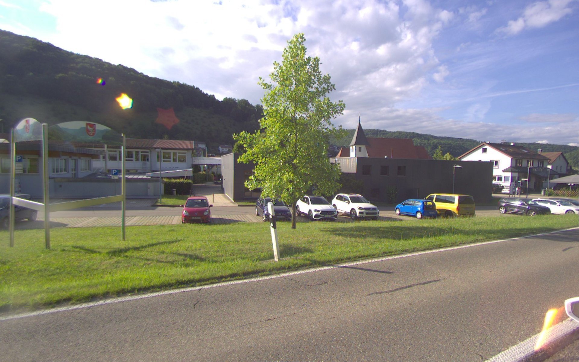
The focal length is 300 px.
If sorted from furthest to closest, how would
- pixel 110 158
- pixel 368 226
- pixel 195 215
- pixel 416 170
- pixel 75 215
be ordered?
pixel 110 158, pixel 416 170, pixel 75 215, pixel 195 215, pixel 368 226

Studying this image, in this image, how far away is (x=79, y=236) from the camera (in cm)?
1090

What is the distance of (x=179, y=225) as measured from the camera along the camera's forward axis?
1460 centimetres

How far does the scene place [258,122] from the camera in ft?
40.0

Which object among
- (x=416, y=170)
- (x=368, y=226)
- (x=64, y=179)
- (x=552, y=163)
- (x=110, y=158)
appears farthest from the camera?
(x=552, y=163)

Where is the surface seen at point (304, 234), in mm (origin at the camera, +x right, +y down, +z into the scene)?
(421, 1637, 9847)

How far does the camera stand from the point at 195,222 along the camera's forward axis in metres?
16.9

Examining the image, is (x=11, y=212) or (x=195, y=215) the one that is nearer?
(x=11, y=212)

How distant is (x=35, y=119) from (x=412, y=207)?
925 inches

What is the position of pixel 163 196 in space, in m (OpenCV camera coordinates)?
(-12.67, 1.29, 29.31)

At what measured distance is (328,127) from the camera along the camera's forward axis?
42.3 feet

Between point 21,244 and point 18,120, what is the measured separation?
3.42 meters

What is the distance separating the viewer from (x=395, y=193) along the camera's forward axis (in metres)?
35.4

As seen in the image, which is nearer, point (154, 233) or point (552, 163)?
point (154, 233)

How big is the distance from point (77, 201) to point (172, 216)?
466 inches

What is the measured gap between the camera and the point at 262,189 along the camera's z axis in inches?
454

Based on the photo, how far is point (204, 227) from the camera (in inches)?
533

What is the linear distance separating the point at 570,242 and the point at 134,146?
165 ft

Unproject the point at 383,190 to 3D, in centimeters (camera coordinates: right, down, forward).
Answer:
(1148, 88, 3711)

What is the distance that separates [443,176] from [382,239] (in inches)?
1394

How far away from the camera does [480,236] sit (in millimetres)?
8544

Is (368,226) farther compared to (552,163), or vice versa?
(552,163)

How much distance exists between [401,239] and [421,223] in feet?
16.8
